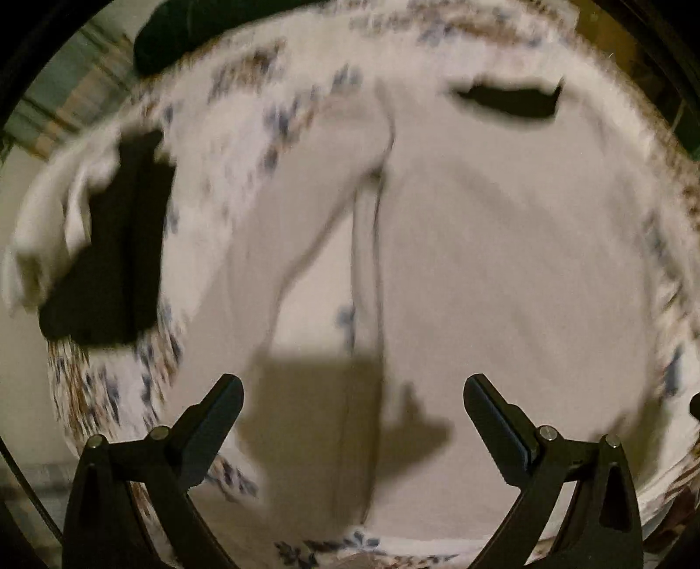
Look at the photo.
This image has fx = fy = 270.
pixel (450,329) z-depth ... 181mm.
deeper of pixel (224,317) and pixel (304,498) ... Pixel (224,317).
distance from camera to pixel (308,450) ... 195mm.
farther from lens, pixel (309,486) or pixel (264,79) ... Pixel (264,79).
